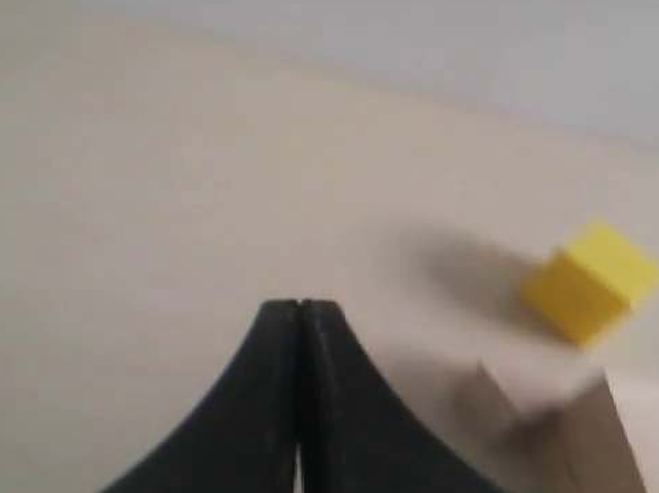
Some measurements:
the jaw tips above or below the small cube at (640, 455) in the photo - above
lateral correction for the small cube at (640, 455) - right
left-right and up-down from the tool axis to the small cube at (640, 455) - right by 0.158 metres, down by 0.164 metres
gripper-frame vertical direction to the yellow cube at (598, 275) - down
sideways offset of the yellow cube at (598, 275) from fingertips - right by 0.192 metres
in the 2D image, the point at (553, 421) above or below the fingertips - below
